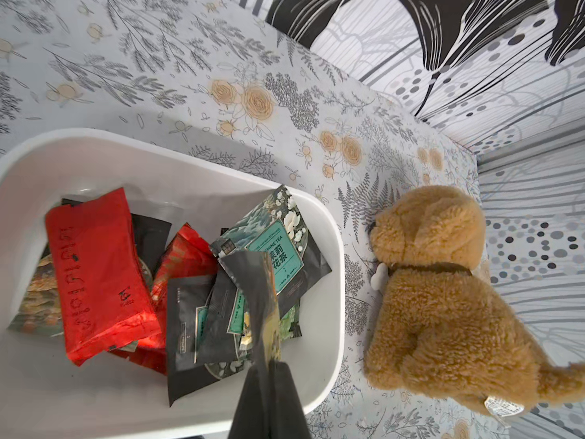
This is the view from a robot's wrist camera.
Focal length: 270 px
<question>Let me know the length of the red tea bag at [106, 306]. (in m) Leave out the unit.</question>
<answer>0.095</answer>
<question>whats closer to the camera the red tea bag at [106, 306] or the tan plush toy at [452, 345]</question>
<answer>red tea bag</answer>
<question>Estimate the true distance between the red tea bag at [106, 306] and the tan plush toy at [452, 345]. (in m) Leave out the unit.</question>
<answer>0.301</answer>
